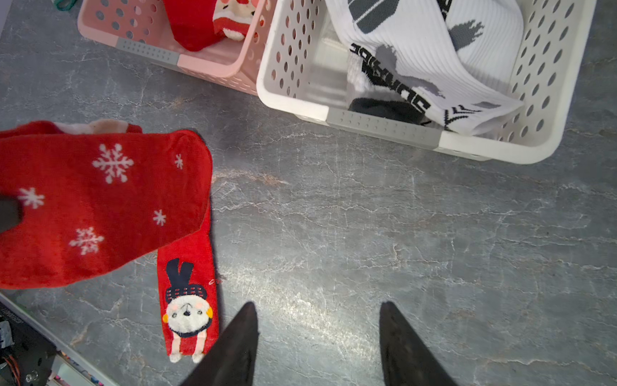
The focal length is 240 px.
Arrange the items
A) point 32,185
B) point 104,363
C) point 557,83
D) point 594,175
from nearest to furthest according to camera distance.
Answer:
point 32,185 → point 557,83 → point 594,175 → point 104,363

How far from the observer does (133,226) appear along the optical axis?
16.2 centimetres

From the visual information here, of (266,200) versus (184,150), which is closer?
(184,150)

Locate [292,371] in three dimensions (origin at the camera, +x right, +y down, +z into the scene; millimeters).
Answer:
(-16, 175, 265)

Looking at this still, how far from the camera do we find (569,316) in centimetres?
20.3

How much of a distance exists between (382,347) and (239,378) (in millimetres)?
53

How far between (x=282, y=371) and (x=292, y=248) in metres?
0.121

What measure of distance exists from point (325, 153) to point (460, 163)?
0.134 m

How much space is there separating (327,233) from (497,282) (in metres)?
0.160

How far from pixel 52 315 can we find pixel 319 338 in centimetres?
39.1

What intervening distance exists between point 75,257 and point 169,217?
0.052 metres

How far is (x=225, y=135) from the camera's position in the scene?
299mm

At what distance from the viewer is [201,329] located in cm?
28.6

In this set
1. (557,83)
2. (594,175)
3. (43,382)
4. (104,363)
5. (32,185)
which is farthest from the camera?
(43,382)

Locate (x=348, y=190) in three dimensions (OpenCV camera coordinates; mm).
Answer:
(43, -3, 256)

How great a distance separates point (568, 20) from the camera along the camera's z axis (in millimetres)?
149

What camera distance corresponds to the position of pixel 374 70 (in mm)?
202

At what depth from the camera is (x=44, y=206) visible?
130mm

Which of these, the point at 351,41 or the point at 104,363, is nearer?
the point at 351,41

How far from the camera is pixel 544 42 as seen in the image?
171 mm

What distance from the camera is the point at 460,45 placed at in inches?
7.74

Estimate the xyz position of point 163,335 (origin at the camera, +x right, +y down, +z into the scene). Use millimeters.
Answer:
(-176, 161, 309)

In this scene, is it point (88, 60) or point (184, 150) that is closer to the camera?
point (184, 150)
